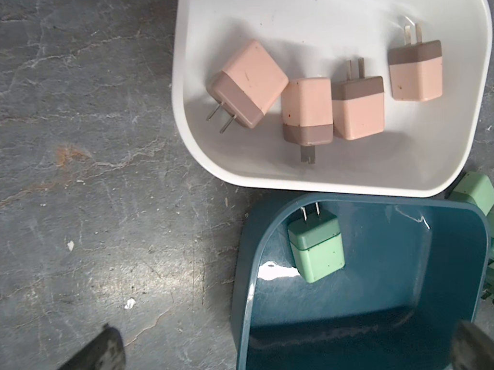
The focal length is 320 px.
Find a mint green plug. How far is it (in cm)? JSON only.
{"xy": [316, 240], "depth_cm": 27.1}
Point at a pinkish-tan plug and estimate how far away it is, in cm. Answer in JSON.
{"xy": [248, 84], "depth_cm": 22.5}
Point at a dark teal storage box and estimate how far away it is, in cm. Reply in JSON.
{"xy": [345, 339], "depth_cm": 32.4}
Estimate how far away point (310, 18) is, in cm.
26.1
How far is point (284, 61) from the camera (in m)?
0.259
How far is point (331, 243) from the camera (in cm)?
27.7
